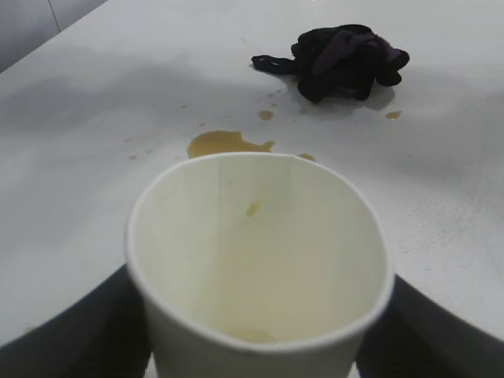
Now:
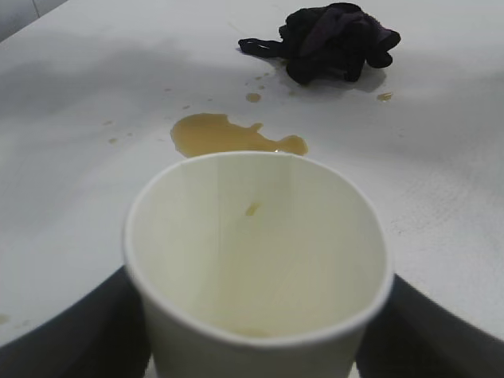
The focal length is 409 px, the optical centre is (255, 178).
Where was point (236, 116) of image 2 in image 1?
[249, 134]
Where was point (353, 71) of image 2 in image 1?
[362, 90]
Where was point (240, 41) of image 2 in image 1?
[253, 58]
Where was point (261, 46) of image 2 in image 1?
[274, 63]
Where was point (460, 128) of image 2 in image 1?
[467, 148]
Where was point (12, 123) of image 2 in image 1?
[37, 139]
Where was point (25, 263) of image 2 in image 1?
[52, 276]
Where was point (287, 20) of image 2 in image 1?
[299, 39]
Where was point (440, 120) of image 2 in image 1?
[447, 139]
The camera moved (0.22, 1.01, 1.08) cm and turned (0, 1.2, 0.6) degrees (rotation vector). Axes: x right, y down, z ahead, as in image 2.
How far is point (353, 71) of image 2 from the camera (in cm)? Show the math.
Match in image 1: (362, 90)
Lens distortion: small
With the camera's turn undone = (362, 90) rotated by (0, -1.2, -0.6) degrees = (352, 89)
Parallax in y = 89 − 71 = 18 px
Pixels from centre = 89 − 178 = -89 px
Depth = (focal length × move down − pixels from centre × move ahead) / parallax = (409 × 1.01 − (-89) × 1.08) / 18 = (413.09 − (-96.12)) / 18 = 509.21 / 18 = 28.3 cm
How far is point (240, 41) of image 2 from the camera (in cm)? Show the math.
Match in image 1: (253, 58)
Lens distortion: small
With the camera's turn undone = (253, 58) rotated by (0, -1.2, -0.6) degrees = (243, 58)
Parallax in y = 58 − 41 = 17 px
Pixels from centre = 58 − 178 = -120 px
Depth = (focal length × move down − pixels from centre × move ahead) / parallax = (409 × 1.01 − (-120) × 1.08) / 17 = (413.09 − (-129.6)) / 17 = 542.69 / 17 = 31.9 cm
